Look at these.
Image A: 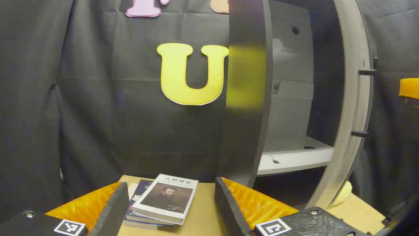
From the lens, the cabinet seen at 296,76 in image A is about sixty-eight centimetres away.
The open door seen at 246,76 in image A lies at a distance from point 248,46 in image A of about nine centimetres.
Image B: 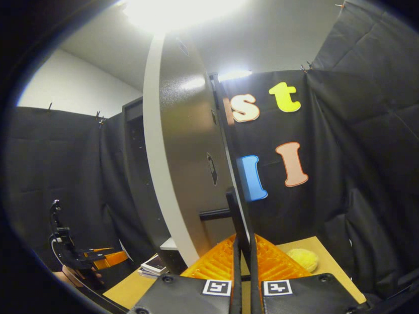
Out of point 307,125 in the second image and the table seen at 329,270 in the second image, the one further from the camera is point 307,125 in the second image.
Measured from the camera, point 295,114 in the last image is one hundred two centimetres away.
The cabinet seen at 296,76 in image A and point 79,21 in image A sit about one hundred five centimetres from each other.
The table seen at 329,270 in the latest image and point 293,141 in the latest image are ninety-three centimetres apart.
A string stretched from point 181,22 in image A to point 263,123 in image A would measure seventy-two centimetres.
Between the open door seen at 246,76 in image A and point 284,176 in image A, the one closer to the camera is the open door seen at 246,76 in image A.
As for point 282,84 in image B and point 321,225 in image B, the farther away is point 282,84 in image B.
